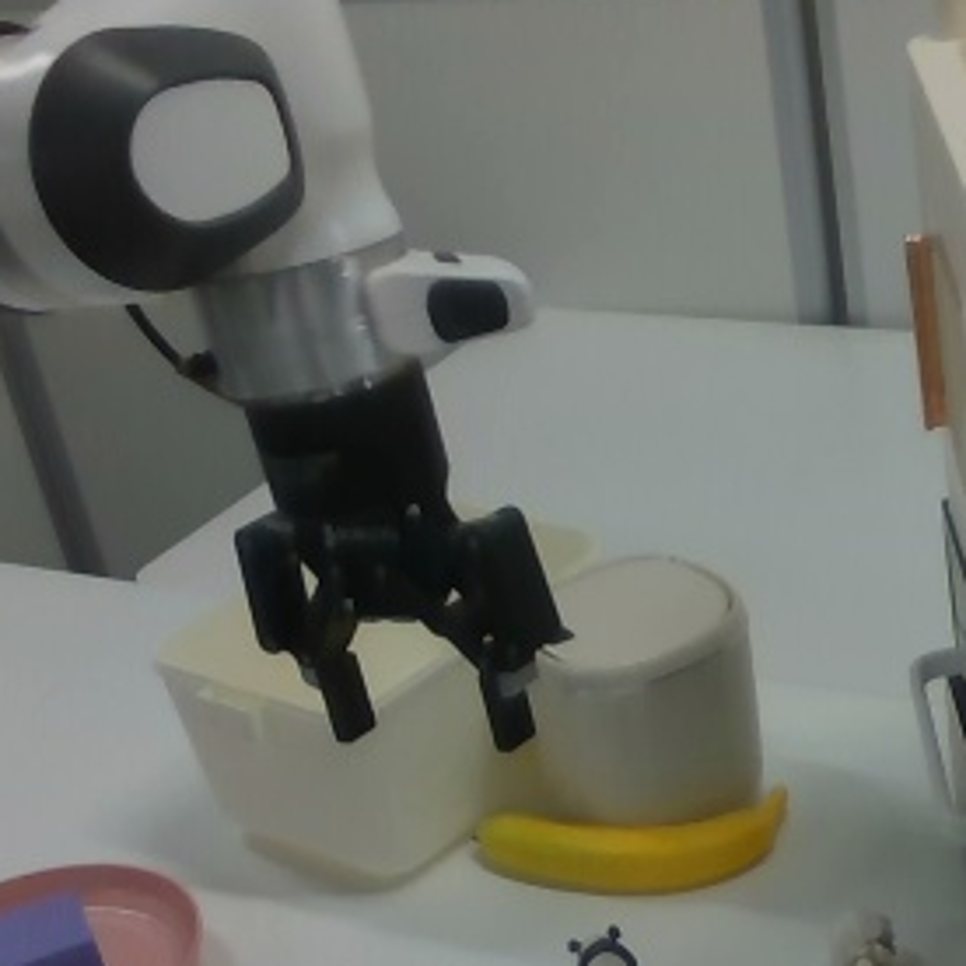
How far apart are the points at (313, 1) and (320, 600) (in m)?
0.244
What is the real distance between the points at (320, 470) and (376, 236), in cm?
9.5
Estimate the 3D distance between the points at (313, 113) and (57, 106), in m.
0.113
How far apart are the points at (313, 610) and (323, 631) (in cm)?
1.0
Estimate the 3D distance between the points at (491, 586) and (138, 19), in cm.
24.8
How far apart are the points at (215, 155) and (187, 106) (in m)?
0.019
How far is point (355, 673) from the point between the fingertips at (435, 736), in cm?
5.1
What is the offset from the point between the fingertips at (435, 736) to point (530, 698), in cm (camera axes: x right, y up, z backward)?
4.6, 1.6, 3.4
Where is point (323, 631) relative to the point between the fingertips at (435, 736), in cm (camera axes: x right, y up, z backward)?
-4.5, 4.5, 2.1
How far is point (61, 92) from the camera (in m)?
0.714
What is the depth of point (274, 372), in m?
0.831
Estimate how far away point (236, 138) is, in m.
0.752
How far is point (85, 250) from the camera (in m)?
0.729
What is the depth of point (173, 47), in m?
0.742
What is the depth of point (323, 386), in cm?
84.6
